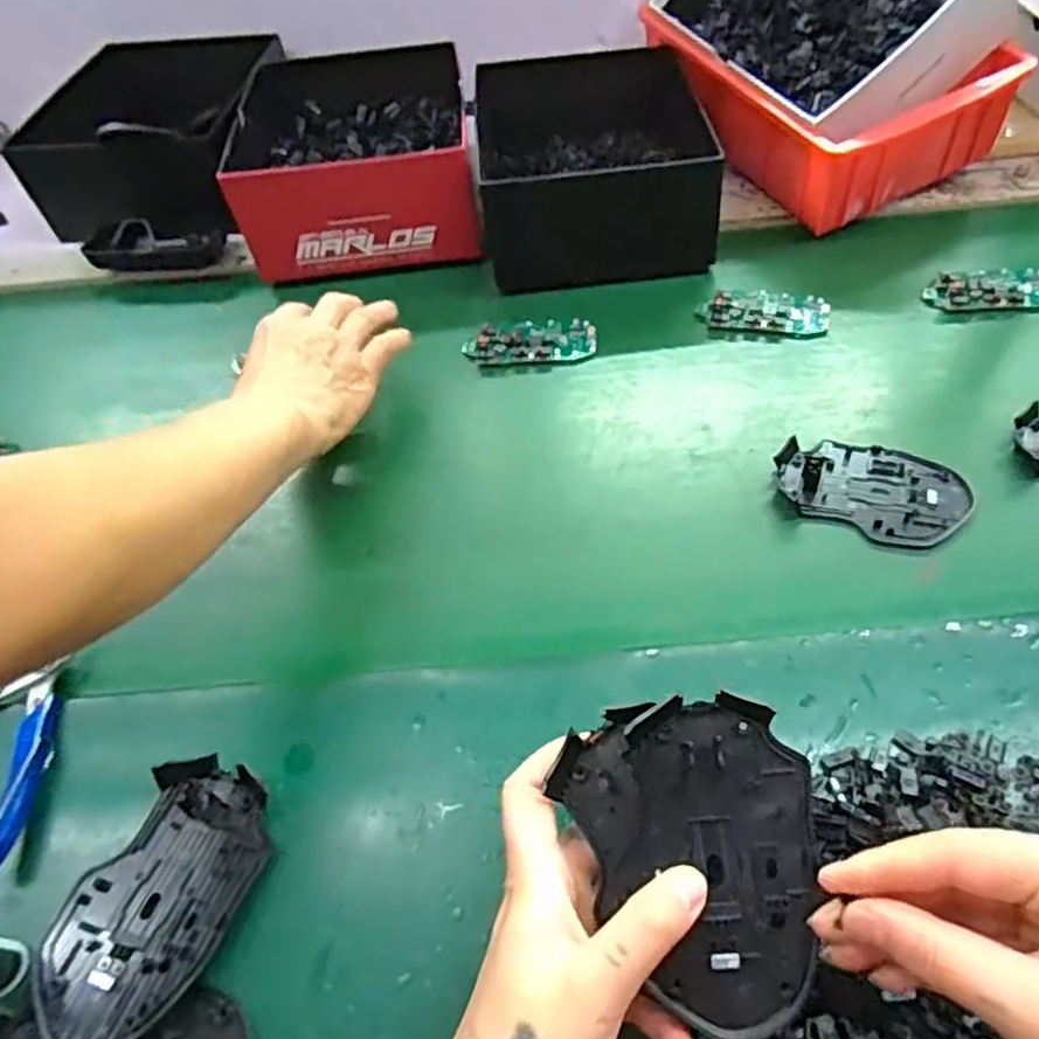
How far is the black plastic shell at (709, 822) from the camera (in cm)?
28.4
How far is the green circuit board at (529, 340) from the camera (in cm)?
56.3
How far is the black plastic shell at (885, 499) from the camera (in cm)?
46.3
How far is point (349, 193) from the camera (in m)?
0.625
